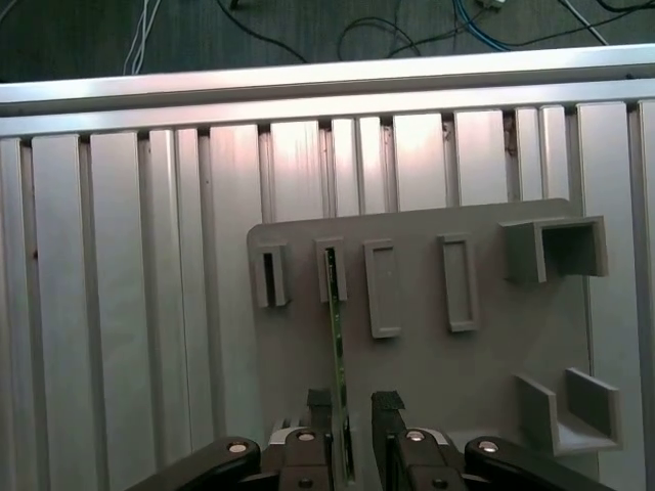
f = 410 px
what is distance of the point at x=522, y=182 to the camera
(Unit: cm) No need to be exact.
26
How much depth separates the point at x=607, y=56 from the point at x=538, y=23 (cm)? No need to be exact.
83
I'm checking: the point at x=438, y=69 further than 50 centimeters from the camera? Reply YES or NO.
NO
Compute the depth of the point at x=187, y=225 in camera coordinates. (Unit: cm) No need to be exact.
26
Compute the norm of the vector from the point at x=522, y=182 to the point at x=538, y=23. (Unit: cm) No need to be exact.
111
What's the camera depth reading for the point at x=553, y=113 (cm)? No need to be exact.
26
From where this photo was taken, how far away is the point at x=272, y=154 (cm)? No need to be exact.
26
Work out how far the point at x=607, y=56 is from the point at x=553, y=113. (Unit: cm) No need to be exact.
5
